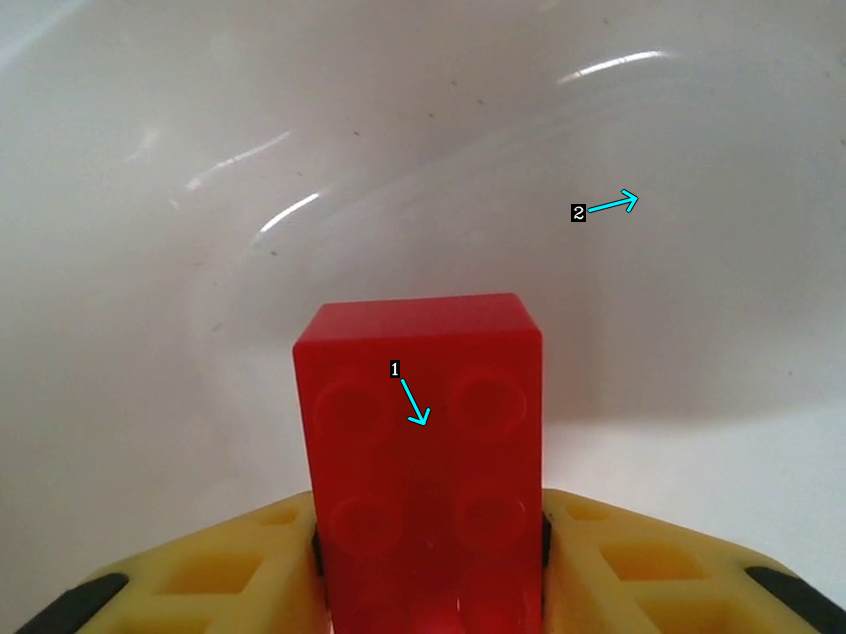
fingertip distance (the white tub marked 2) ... 7.0 centimetres
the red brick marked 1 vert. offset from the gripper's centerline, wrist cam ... 2.8 centimetres up
